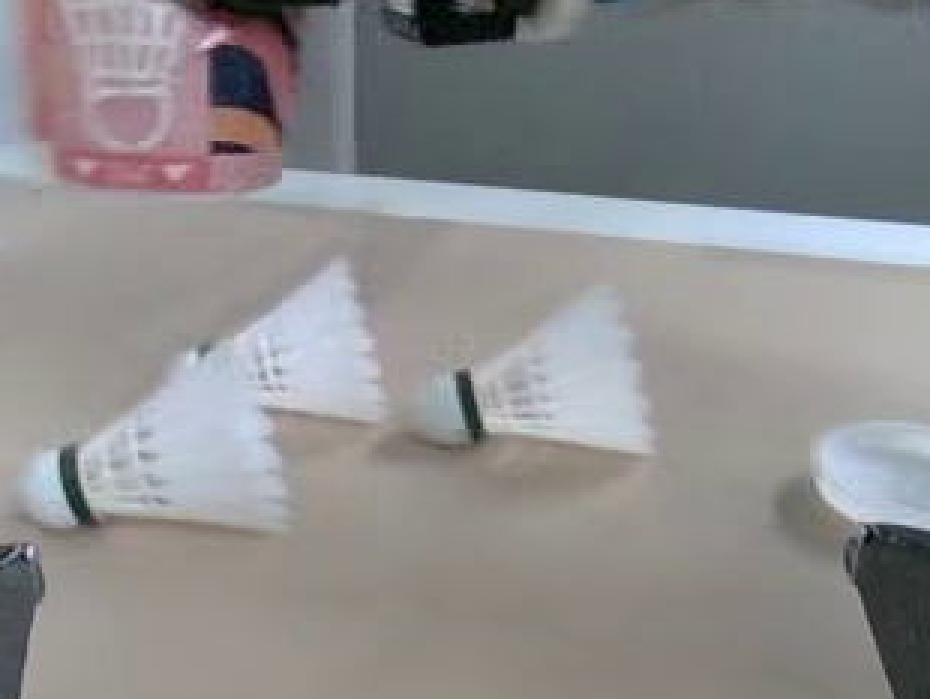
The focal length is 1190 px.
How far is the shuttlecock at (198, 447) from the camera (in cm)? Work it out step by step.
Real span ~ 6.8 cm
Opposite edges: (61, 447), (274, 447)
Span in pixels = 274 - 61 = 213 px
Depth = focal length * real span / span in pixels = 1190 * 6.8 / 213 = 38.0 cm
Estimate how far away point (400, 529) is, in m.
0.370
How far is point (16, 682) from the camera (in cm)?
9.8
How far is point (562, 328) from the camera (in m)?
0.437
